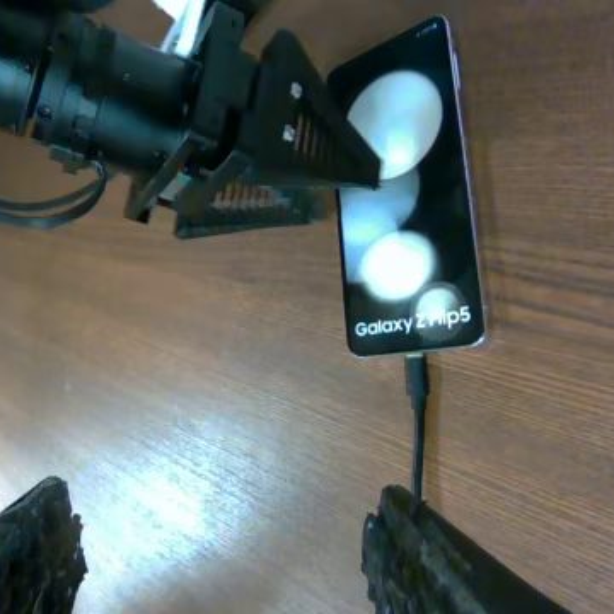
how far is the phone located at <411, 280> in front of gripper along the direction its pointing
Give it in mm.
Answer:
180mm
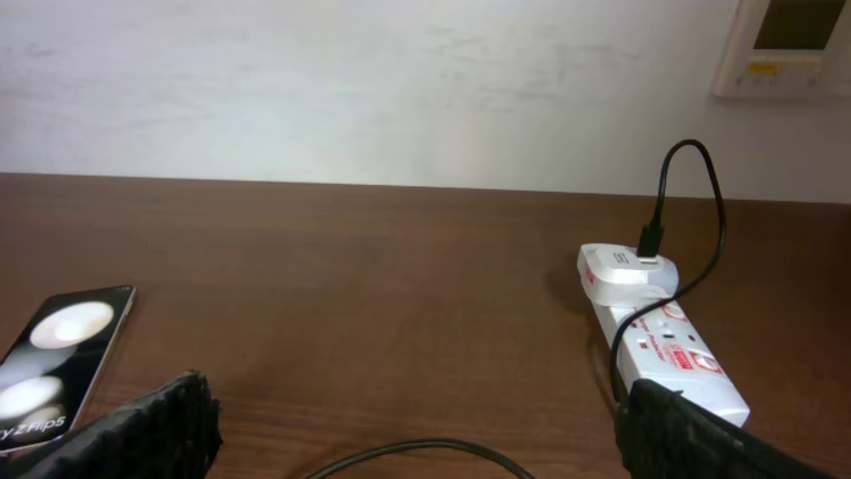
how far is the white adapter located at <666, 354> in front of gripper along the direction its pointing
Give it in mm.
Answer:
174mm
